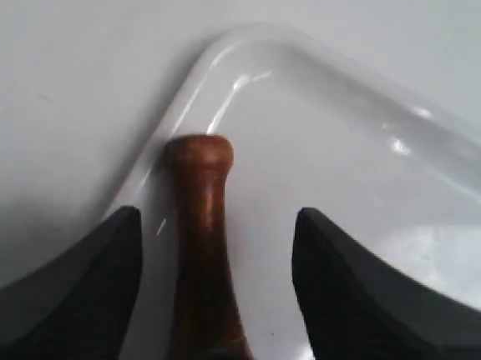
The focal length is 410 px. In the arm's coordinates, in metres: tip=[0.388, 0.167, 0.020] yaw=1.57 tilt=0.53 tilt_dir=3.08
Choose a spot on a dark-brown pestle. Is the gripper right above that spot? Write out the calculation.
Dark-brown pestle: at (202, 242)
Where the gripper would land: (216, 256)
Gap right in the image ≈ -0.005 m
Gap up in the image ≈ 0.004 m
Image right, in the arm's axes = (cos(yaw), sin(yaw)) = (cos(1.57), sin(1.57)) = (0.001, 1.000)
Image up, in the arm's axes = (-sin(yaw), cos(yaw)) = (-1.000, 0.001)
Move = gap right × image right + gap up × image up = -0.005 × (0.001, 1.000) + 0.004 × (-1.000, 0.001) = (-0.004, -0.005) m
Goal = tip + move = (0.388, 0.167) + (-0.004, -0.005) = (0.384, 0.162) m
Length of the move = √((-0.004)² + (-0.005)²) = 0.006 m
Lined up (within 0.02 m)? 0.006 < 0.02, so yes
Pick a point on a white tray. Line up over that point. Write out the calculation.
White tray: at (339, 127)
Where the gripper would land: (216, 256)
Gap right in the image ≈ 0.049 m
Gap up in the image ≈ 0.048 m
Image right, in the arm's axes = (cos(yaw), sin(yaw)) = (cos(1.57), sin(1.57)) = (0.001, 1.000)
Image up, in the arm's axes = (-sin(yaw), cos(yaw)) = (-1.000, 0.001)
Move = gap right × image right + gap up × image up = 0.049 × (0.001, 1.000) + 0.048 × (-1.000, 0.001) = (-0.048, 0.049) m
Goal = tip + move = (0.388, 0.167) + (-0.048, 0.049) = (0.340, 0.216) m
Length of the move = √((-0.048)² + 0.049²) = 0.069 m
Lined up to begin with (within 0.02 m)? 0.069 ≥ 0.02, so no
